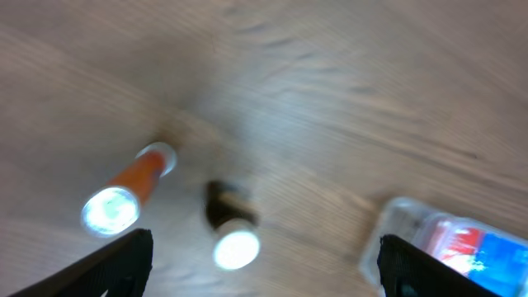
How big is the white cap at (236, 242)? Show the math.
Physical size ≈ 3.6 cm
Edge pixels: (236, 219), (236, 268)
Size in the image = 268 - 219 = 49 px
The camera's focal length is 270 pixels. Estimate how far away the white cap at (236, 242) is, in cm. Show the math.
Depth = focal length * physical size / size in the image = 270 * 3.6 / 49 = 19.8 cm
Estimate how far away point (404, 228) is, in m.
0.298
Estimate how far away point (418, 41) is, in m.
0.312
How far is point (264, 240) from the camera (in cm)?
32.0
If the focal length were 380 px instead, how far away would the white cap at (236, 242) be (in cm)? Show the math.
Depth = focal length * physical size / size in the image = 380 * 3.6 / 49 = 27.9 cm
